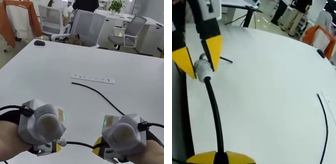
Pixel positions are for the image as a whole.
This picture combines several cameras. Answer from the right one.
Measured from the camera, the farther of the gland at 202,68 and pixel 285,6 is pixel 285,6.
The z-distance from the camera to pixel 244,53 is 456mm.
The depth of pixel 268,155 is 243mm.
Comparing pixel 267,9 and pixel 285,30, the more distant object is pixel 267,9.
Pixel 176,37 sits 105mm from the camera.
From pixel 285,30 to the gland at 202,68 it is 3936mm.
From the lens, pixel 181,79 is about 297mm away.
